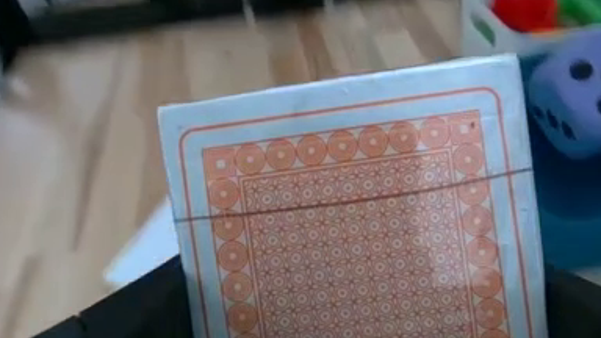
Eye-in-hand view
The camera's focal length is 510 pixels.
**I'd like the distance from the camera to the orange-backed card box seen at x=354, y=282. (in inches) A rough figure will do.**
4

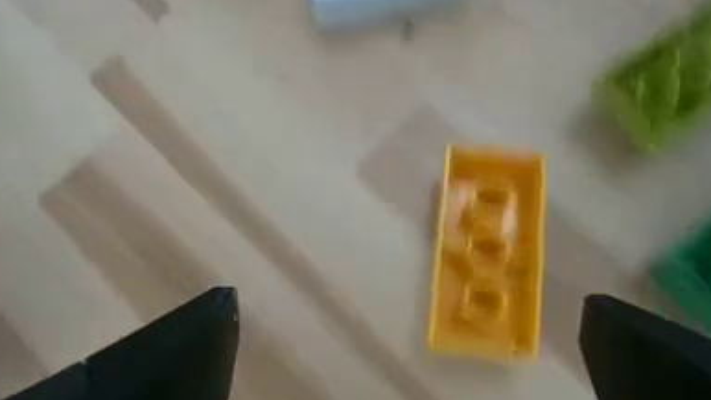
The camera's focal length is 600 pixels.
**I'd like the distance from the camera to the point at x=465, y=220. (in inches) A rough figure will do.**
7

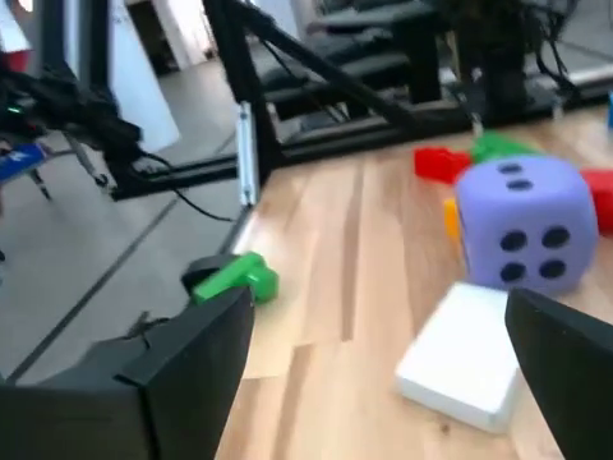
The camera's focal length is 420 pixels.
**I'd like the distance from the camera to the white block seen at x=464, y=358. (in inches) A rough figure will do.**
9

